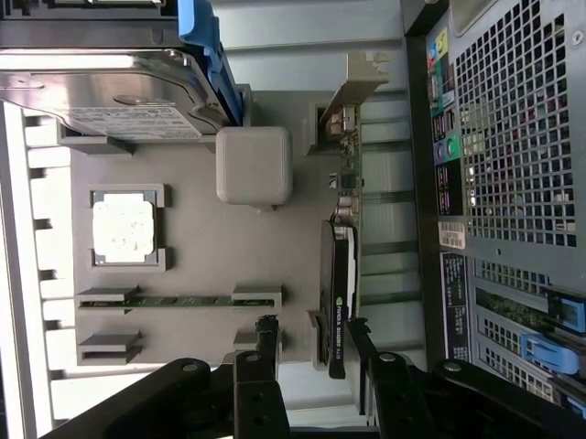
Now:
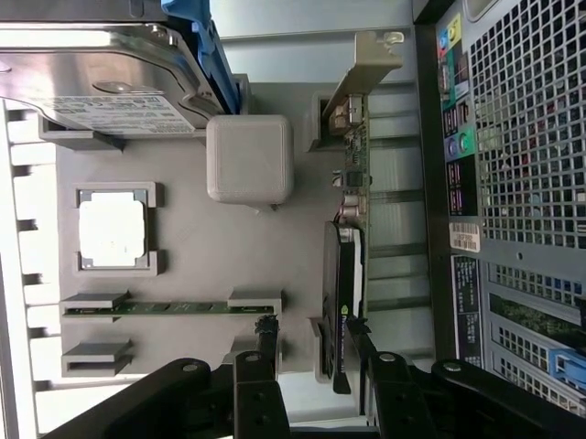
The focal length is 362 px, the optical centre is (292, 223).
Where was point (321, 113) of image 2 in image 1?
[318, 120]
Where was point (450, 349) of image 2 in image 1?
[439, 341]
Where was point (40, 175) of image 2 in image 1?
[55, 177]
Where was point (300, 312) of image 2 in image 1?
[299, 305]
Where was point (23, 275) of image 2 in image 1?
[39, 271]
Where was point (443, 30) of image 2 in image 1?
[432, 42]
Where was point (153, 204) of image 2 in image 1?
[161, 204]
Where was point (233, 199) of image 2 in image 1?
[238, 201]
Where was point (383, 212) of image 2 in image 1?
[376, 212]
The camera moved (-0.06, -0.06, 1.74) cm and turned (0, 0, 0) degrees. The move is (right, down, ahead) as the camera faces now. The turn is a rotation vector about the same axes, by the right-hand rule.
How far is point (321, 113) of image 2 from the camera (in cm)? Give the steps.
In image 1: (318, 120)
Lens distortion: small
Corrected for the turn = (318, 120) rotated by (0, 0, 0) degrees = (318, 120)
Disparity in y = 120 - 113 = 7 px, too small to triangulate
Depth ≈ 22.6 cm
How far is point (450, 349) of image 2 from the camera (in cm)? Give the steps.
In image 1: (439, 341)
Lens distortion: small
Corrected for the turn = (439, 341) rotated by (0, 0, 0) degrees = (439, 341)
Disparity in x = 439 - 450 = -11 px
Pixels from centre = 439 - 292 = 147 px
Depth = (focal length × move right - pixels from centre × move ahead) / disparity = (362 × (-0.06) - 147 × 1.74) / (-11) = (-21.72 - 255.78) / (-11) = -277.5 / (-11) = 25.2 cm
